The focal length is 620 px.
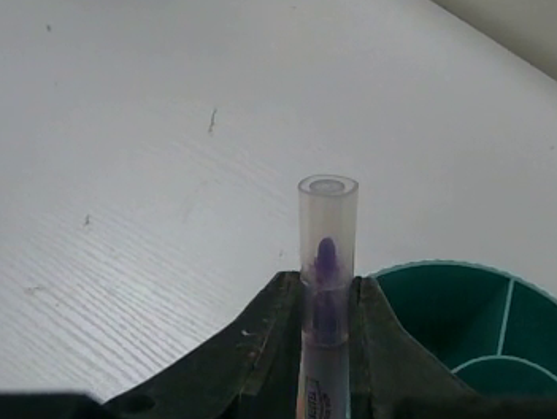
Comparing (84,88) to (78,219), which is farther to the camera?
(84,88)

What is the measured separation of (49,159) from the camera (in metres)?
0.33

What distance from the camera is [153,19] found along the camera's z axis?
0.39m

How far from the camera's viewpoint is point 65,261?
0.31 metres

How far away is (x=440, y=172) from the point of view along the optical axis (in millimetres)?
371

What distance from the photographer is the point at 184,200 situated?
333 mm

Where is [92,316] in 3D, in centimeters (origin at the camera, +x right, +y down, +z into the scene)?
(-8.5, 5.0, 29.6)

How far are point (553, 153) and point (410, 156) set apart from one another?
0.10 metres

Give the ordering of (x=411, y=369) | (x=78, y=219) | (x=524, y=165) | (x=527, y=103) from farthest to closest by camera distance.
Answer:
(x=527, y=103) > (x=524, y=165) > (x=78, y=219) > (x=411, y=369)

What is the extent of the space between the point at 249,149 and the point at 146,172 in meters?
0.06

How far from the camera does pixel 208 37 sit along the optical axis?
0.39 m

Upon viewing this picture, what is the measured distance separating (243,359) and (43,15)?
13.41 inches

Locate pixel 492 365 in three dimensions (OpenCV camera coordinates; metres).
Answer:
(0.069, 0.050, 0.193)

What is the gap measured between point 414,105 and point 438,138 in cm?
2.8

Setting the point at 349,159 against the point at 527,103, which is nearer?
the point at 349,159

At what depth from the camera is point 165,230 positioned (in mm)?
323

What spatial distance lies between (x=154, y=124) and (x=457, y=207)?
7.09 inches

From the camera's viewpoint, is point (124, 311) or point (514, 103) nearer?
point (124, 311)

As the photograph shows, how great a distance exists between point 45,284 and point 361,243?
159 mm

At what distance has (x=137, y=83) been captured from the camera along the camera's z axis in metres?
0.36

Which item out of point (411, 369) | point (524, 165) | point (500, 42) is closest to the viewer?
point (411, 369)

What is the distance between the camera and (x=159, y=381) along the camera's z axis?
3.38 inches

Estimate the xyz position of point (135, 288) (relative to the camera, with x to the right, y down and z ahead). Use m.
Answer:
(-0.068, 0.038, 0.306)
